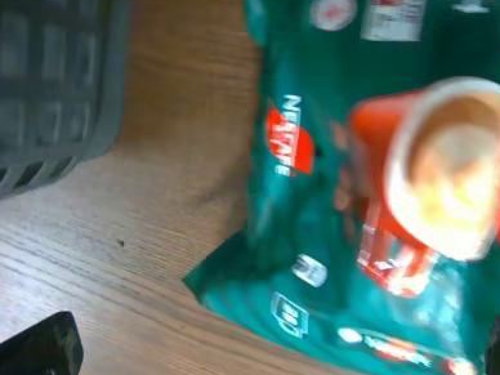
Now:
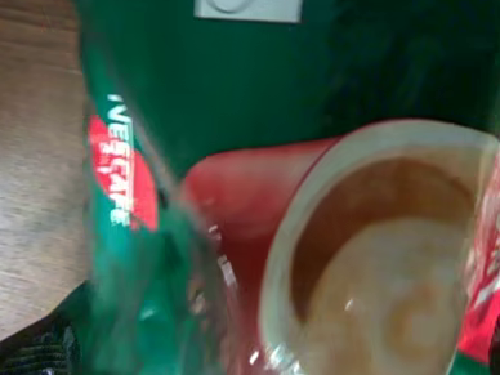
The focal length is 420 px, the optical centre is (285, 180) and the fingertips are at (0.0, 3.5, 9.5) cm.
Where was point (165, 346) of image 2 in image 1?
[315, 236]
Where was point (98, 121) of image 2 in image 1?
[274, 111]
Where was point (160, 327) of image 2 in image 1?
[311, 227]
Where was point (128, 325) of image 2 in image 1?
[287, 229]
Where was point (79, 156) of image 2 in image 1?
[238, 151]
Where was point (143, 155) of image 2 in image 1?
[305, 129]
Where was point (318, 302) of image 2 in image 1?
[419, 171]
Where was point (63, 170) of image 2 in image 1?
[226, 161]
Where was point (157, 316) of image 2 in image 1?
[310, 219]
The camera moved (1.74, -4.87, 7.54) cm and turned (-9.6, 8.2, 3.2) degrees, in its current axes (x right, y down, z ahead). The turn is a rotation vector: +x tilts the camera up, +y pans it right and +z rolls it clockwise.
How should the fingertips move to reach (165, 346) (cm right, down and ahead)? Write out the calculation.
Same point in image 1: (315, 236)
Lens distortion: small
Corrected for the turn = (315, 236) rotated by (9.6, -8.2, -3.2) degrees = (256, 165)
Disparity in y = 165 - 346 = -181 px
Pixels from centre = 165 - 180 = -15 px
Depth = (focal length × move down - pixels from centre × move ahead) / disparity = (420 × (-4.87) - (-15) × 7.54) / (-181) = (-2045.4 - (-113.1)) / (-181) = -1932.3 / (-181) = 10.7 cm
Right of the camera = (x - centre x) × depth / focal length = (165 - 285) × 10.7 / 420 = -3.1 cm
Down from the camera = (y - centre y) × depth / focal length = (346 - 180) × 10.7 / 420 = 4.2 cm
Offset = (right, down, depth) - fingertips = (-3.1, 4.2, 10.7) - (0.0, 3.5, 9.5) = (-3.1, 0.7, 1.2) cm
If I closed now, would that point be between the fingertips? maybe
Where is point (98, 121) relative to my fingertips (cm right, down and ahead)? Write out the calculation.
Same point in image 1: (274, 111)
Lens distortion: small
Corrected for the turn = (274, 111) rotated by (9.6, -8.2, -3.2) degrees = (205, 37)
Disparity in x = 205 - 98 = 107 px
Pixels from centre = 205 - 285 = -80 px
Depth = (focal length × move right - pixels from centre × move ahead) / disparity = (420 × 1.74 - (-80) × 7.54) / 107 = (730.8 - (-603.2)) / 107 = 1334 / 107 = 12.5 cm
Right of the camera = (x - centre x) × depth / focal length = (98 - 285) × 12.5 / 420 = -5.6 cm
Down from the camera = (y - centre y) × depth / focal length = (121 - 180) × 12.5 / 420 = -1.8 cm
Offset = (right, down, depth) - fingertips = (-5.6, -1.8, 12.5) - (0.0, 3.5, 9.5) = (-5.6, -5.3, 3.0) cm
If I closed now, would that point be between the fingertips? no
